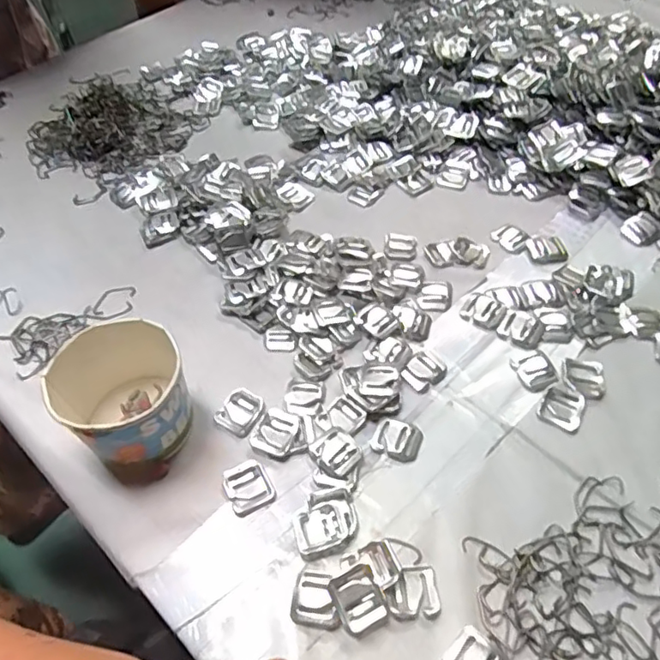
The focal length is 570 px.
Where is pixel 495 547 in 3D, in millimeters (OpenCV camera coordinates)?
(109, 143, 376)

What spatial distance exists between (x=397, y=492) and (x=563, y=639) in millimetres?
132

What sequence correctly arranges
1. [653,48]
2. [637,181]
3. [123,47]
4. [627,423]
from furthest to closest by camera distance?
1. [123,47]
2. [653,48]
3. [637,181]
4. [627,423]

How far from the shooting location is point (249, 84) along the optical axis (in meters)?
0.759

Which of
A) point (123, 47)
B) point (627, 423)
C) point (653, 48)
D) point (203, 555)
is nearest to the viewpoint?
point (203, 555)

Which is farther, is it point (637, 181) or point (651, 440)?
point (637, 181)

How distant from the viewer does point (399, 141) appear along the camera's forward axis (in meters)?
0.654

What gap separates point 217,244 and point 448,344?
244mm

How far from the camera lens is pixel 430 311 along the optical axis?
1.674 feet

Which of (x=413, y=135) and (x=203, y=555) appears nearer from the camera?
(x=203, y=555)

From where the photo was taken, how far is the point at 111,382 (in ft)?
1.485

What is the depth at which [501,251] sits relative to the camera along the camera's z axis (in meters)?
0.555

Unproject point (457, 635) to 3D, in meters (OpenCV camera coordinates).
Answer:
(0.077, 0.185, 0.345)

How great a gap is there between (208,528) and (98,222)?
14.79 inches

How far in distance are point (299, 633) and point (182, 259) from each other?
1.178 feet

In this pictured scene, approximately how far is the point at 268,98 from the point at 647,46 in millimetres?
445

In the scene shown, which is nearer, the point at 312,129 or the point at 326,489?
the point at 326,489

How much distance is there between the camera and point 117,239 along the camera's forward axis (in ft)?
1.936

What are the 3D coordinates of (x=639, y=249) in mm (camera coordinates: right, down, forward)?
(295, -77, 545)

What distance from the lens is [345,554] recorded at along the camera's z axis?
375mm

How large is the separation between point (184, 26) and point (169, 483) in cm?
76.6

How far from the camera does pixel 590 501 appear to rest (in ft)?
1.288

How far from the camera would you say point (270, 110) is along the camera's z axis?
71.7cm
